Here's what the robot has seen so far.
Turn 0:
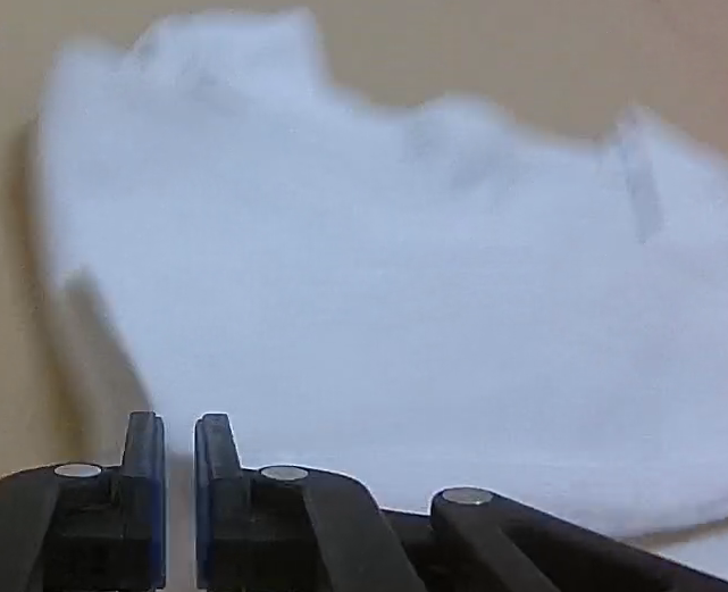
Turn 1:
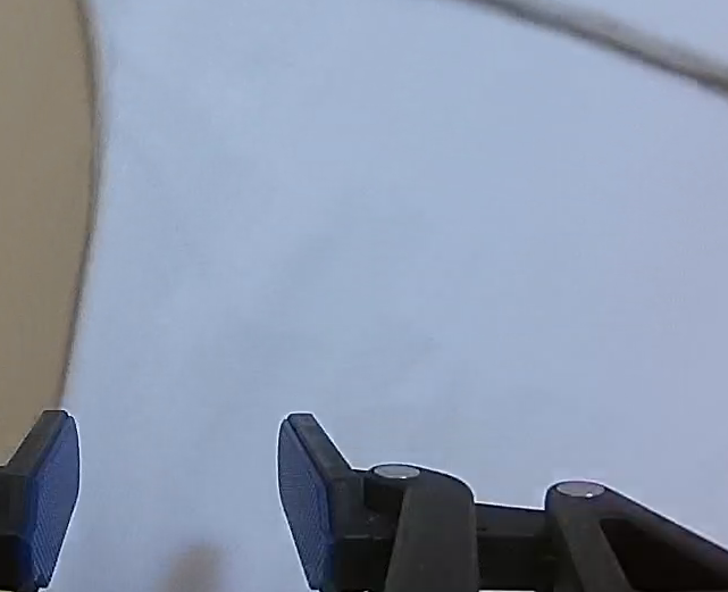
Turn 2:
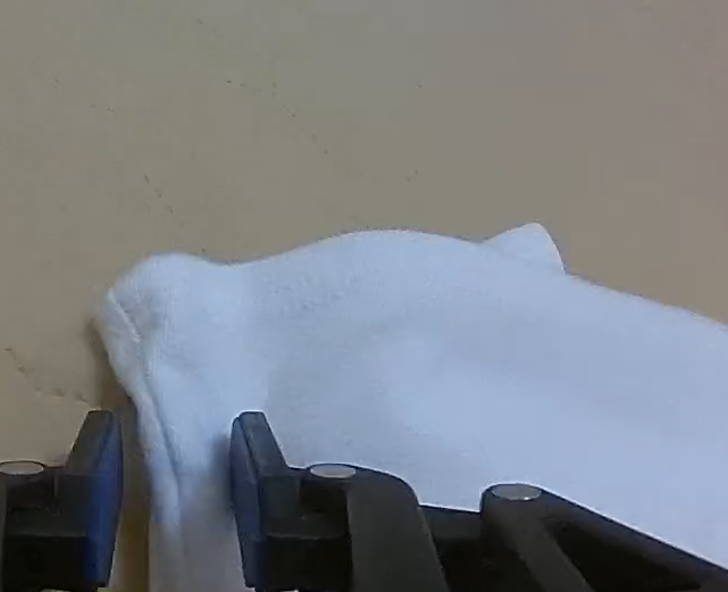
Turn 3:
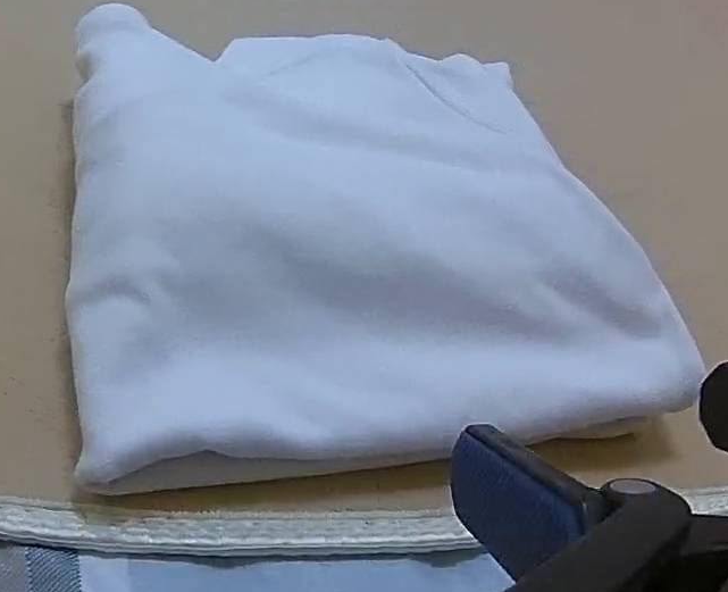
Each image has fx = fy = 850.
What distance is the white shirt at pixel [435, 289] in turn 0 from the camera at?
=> The camera is 0.277 m from the white shirt at pixel [435, 289] in turn 0.
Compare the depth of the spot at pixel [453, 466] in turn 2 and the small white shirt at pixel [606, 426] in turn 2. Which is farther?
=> The small white shirt at pixel [606, 426] in turn 2, by depth.
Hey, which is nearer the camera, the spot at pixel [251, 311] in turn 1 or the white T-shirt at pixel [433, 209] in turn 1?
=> The nearer one is the spot at pixel [251, 311] in turn 1.
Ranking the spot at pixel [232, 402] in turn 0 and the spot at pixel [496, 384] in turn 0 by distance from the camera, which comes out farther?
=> The spot at pixel [496, 384] in turn 0 sits farther back.
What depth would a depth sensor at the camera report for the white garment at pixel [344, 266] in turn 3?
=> 0.328 m or so.
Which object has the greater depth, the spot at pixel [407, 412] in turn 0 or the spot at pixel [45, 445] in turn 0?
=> The spot at pixel [407, 412] in turn 0 is the more distant one.
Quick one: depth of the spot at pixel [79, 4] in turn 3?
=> The spot at pixel [79, 4] in turn 3 sits about 0.541 m away.
